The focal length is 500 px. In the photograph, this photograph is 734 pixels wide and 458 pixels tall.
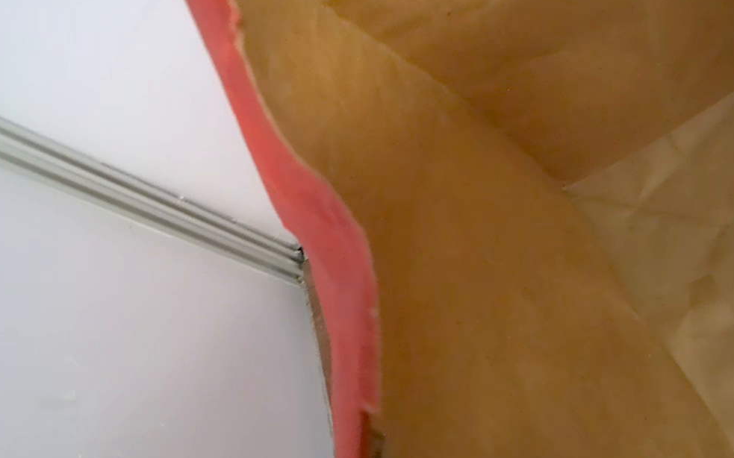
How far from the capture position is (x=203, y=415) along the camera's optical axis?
42.7 cm

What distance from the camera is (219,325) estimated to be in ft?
1.59

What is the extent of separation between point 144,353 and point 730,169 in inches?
16.94

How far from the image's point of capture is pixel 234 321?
0.50m

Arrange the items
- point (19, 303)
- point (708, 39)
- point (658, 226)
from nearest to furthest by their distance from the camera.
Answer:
point (708, 39) < point (658, 226) < point (19, 303)

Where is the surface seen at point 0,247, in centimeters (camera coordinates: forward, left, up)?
(37.8, 29.0, -1.4)

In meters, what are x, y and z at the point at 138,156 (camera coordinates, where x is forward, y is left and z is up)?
(0.510, 0.240, 0.070)

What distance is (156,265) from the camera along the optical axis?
0.47 meters

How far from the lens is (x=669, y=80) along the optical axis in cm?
25.5

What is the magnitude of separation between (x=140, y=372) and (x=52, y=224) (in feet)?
0.47

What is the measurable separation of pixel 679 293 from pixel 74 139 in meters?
0.51

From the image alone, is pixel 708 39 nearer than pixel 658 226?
Yes

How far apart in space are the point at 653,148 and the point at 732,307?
0.09 m

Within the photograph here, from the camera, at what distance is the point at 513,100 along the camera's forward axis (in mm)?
231

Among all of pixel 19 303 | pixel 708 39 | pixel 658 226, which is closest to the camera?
pixel 708 39

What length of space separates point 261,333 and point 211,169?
7.02 inches

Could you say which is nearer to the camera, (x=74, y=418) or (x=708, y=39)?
(x=708, y=39)

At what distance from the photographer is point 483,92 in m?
0.22

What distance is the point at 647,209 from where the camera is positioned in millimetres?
300

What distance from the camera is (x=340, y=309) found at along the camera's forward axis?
92 mm

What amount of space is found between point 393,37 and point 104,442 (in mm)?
349

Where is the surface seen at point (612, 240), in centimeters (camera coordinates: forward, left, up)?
(29.6, -14.0, -0.7)
